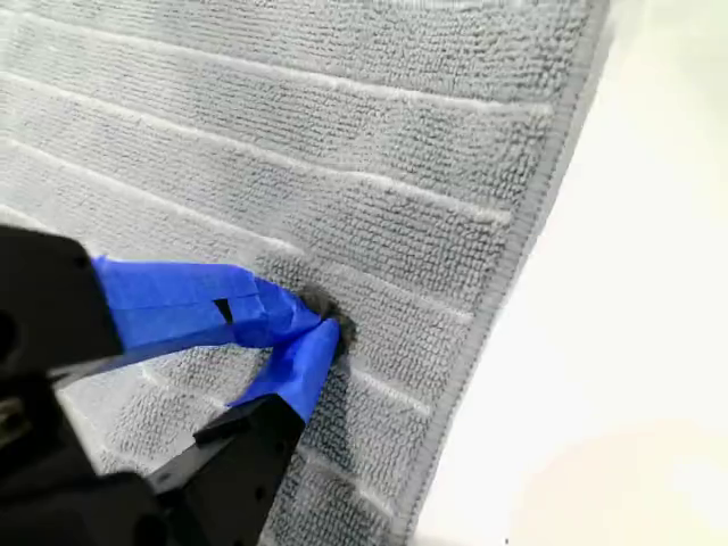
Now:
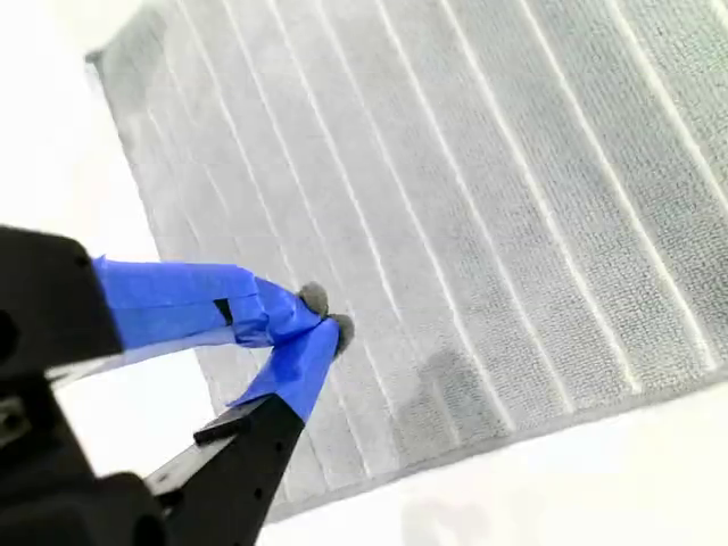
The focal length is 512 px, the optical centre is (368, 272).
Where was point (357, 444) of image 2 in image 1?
out of view
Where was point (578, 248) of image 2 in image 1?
out of view
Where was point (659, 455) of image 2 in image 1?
out of view
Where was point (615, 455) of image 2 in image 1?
out of view
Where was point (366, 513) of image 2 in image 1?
out of view
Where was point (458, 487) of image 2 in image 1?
out of view
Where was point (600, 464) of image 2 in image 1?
out of view
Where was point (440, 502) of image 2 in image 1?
out of view
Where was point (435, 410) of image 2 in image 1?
out of view
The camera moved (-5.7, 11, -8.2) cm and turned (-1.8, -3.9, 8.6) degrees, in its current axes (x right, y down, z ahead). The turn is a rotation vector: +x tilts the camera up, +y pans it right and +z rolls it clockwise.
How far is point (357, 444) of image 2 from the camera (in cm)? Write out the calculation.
Same point in image 1: out of view, so can't triangulate
Depth ≈ 24.7 cm
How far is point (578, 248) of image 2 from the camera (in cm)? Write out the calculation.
Same point in image 1: out of view, so can't triangulate
Depth ≈ 19.2 cm
